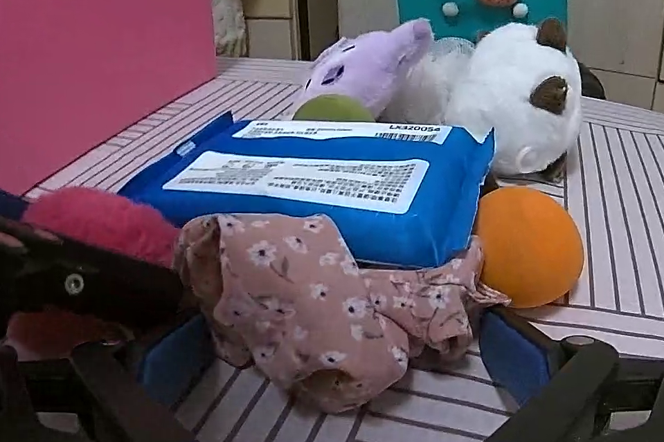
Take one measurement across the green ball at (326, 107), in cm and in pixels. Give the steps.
Real size ≈ 3.3 cm
Endpoints: (298, 107), (367, 109)
Size in the image = sqrt((367 - 298)^2 + (109 - 107)^2) = 69 px
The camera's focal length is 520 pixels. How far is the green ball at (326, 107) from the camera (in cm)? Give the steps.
Depth = focal length * real size / size in the image = 520 * 3.3 / 69 = 24.9 cm
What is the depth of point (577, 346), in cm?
9.2
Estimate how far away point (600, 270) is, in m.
0.186
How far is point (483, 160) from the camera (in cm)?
17.7
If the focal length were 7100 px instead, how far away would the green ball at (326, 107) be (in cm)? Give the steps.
Depth = focal length * real size / size in the image = 7100 * 3.3 / 69 = 339.6 cm
